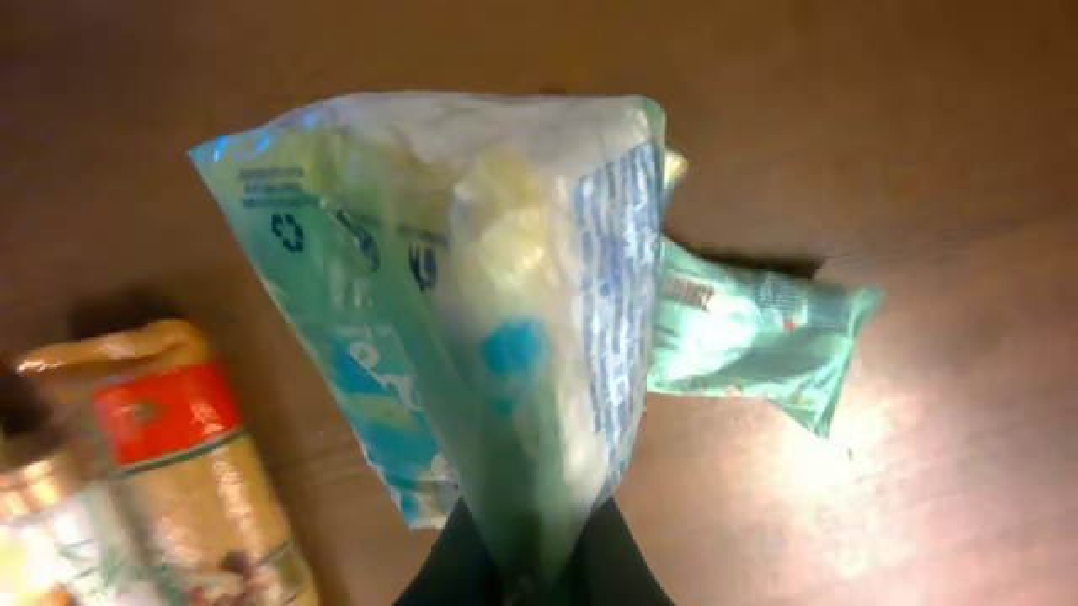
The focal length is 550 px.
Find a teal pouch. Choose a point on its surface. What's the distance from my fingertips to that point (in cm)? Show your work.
Where the fingertips would meet: pixel (533, 501), depth ≈ 9.5 cm
Teal pouch: pixel (758, 329), depth ≈ 27.6 cm
Forward = object depth - fingertip depth = 27.6 - 9.5 = 18.1 cm
Right of the fingertips ≈ 11.4 cm
Down from the fingertips ≈ -2.1 cm
Straight-line distance = sqrt(forward^2 + right^2 + down^2) = sqrt(18.1^2 + 11.4^2 + (-2.1)^2) = 21.5 cm
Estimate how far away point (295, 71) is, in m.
0.272
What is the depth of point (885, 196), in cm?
29.5
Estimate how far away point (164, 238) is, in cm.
28.8
